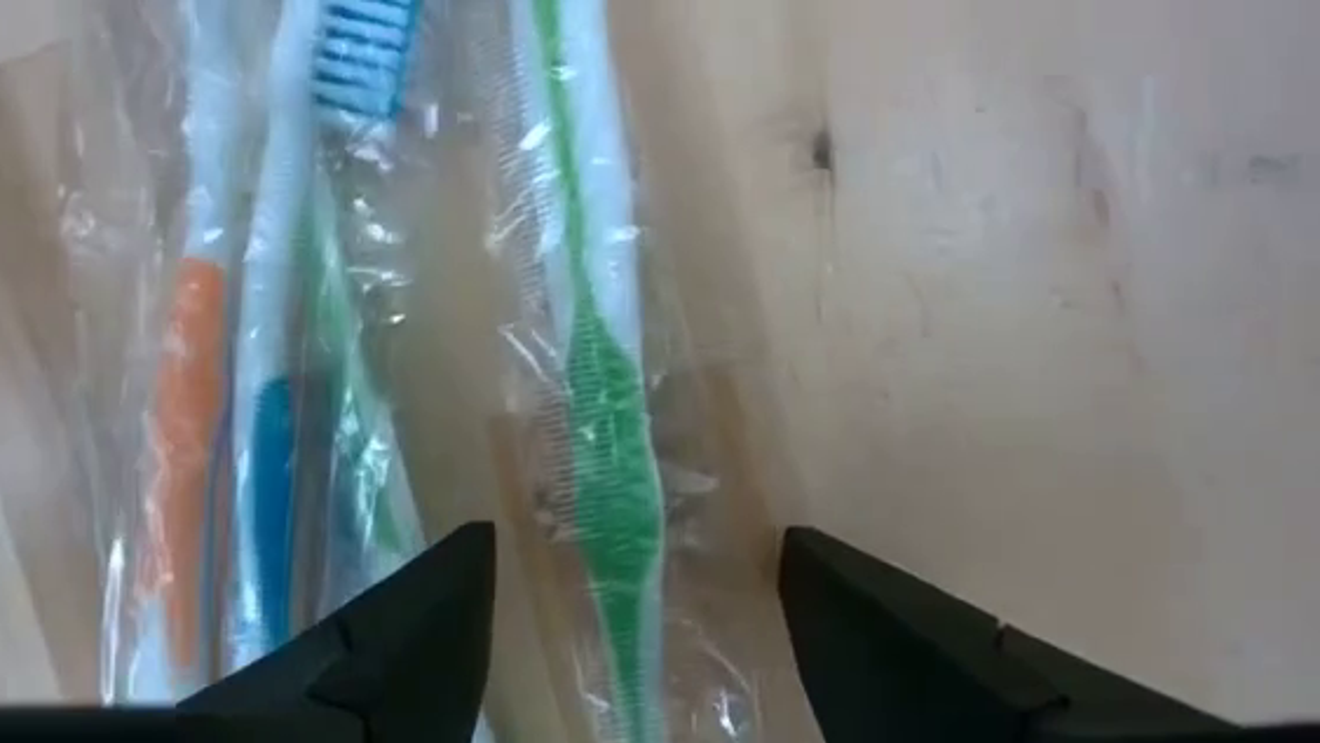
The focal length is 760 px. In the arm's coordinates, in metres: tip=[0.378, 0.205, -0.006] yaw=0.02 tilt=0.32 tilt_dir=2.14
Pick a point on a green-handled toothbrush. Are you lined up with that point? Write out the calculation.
Green-handled toothbrush: at (606, 446)
Spot straight below the gripper: (644, 552)
Error right in the picture: about -0.005 m
Error up in the picture: about 0.016 m
Picture right, in the arm's axes = (cos(yaw), sin(yaw)) = (cos(0.02), sin(0.02)) = (1.000, 0.020)
Picture up, in the arm's axes = (-sin(yaw), cos(yaw)) = (-0.020, 1.000)
Move = error right * picture right + error up * picture up = -0.005 * (1.000, 0.020) + 0.016 * (-0.020, 1.000) = (-0.005, 0.016) m
Goal = tip + move = (0.378, 0.205) + (-0.005, 0.016) = (0.373, 0.221) m
Length of the move = sqrt((-0.005)^2 + 0.016^2) = 0.017 m
Lined up (within 0.02 m)? 0.017 < 0.02, so yes
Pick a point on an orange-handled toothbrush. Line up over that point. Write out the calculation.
Orange-handled toothbrush: at (184, 446)
Spot straight below the gripper: (644, 552)
Error right in the picture: about -0.069 m
Error up in the picture: about 0.014 m
Picture right, in the arm's axes = (cos(yaw), sin(yaw)) = (cos(0.02), sin(0.02)) = (1.000, 0.020)
Picture up, in the arm's axes = (-sin(yaw), cos(yaw)) = (-0.020, 1.000)
Move = error right * picture right + error up * picture up = -0.069 * (1.000, 0.020) + 0.014 * (-0.020, 1.000) = (-0.069, 0.013) m
Goal = tip + move = (0.378, 0.205) + (-0.069, 0.013) = (0.309, 0.218) m
Length of the move = sqrt((-0.069)^2 + 0.013^2) = 0.070 m
Lined up to begin with (within 0.02 m)? 0.070 >= 0.02, so no
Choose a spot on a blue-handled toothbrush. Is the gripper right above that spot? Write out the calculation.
Blue-handled toothbrush: at (277, 507)
Spot straight below the gripper: (644, 552)
Error right in the picture: about -0.053 m
Error up in the picture: about 0.006 m
Picture right, in the arm's axes = (cos(yaw), sin(yaw)) = (cos(0.02), sin(0.02)) = (1.000, 0.020)
Picture up, in the arm's axes = (-sin(yaw), cos(yaw)) = (-0.020, 1.000)
Move = error right * picture right + error up * picture up = -0.053 * (1.000, 0.020) + 0.006 * (-0.020, 1.000) = (-0.053, 0.005) m
Goal = tip + move = (0.378, 0.205) + (-0.053, 0.005) = (0.325, 0.210) m
Length of the move = sqrt((-0.053)^2 + 0.005^2) = 0.053 m
Lined up (within 0.02 m)? 0.053 >= 0.02, so no
